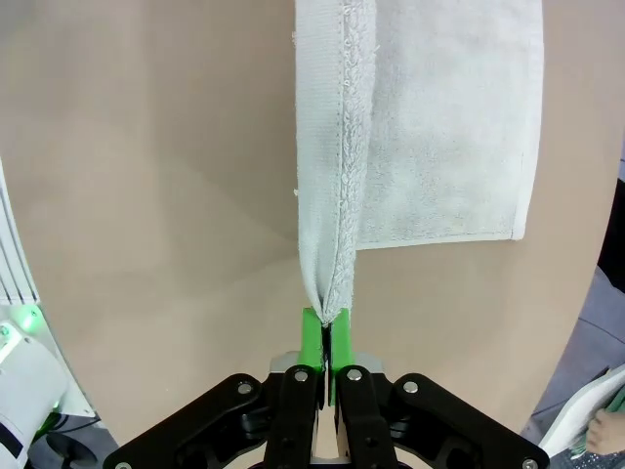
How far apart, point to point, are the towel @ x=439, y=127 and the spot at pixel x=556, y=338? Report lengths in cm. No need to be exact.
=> 33 cm
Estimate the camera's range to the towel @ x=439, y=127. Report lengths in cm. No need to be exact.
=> 24 cm
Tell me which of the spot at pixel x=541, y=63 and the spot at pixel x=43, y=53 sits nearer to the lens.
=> the spot at pixel x=43, y=53
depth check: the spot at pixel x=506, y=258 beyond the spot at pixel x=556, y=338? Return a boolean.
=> false
